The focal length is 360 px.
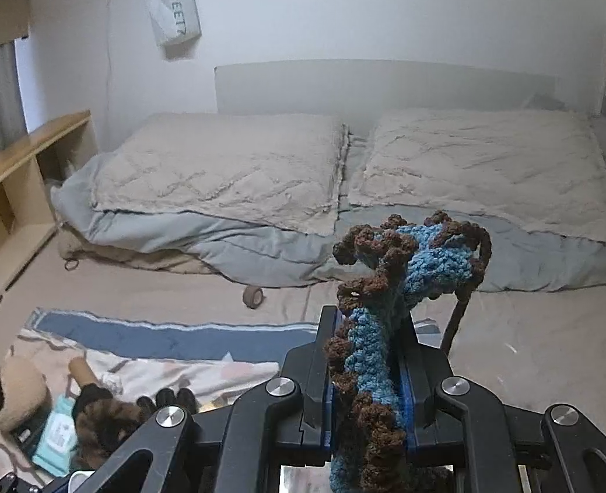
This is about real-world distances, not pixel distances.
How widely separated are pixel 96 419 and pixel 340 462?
518 millimetres

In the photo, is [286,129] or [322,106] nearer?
[286,129]

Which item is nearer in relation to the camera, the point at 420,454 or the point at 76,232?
the point at 420,454

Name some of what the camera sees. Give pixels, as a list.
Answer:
- wipes pack [60, 432]
- plush toy [16, 394]

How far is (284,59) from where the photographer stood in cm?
104.1

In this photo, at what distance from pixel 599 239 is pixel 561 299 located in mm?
189

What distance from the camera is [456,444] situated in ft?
0.205

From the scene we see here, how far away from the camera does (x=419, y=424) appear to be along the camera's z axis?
7.0 centimetres

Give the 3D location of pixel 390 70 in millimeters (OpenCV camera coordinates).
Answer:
(262, -556, 1020)

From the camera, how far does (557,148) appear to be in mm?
741

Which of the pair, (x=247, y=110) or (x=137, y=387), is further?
(x=247, y=110)

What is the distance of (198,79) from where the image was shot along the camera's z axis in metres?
1.100

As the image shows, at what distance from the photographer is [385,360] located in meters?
0.089

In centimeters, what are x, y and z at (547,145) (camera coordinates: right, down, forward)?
(62.8, -26.1, 75.4)

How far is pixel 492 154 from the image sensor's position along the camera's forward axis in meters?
0.779

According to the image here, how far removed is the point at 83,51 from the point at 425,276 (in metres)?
1.494

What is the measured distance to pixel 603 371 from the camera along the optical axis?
486mm
